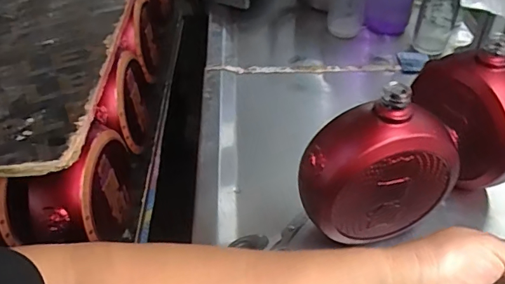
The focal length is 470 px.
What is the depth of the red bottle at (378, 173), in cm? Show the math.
Edges: (309, 219), (441, 120)
True span ≈ 14.2 cm
Span in the image = √((441 − 309)² + (219 − 120)²) = 165 px
Distance = focal length × true span / span in the image = 470 × 14.2 / 165 = 40.4 cm
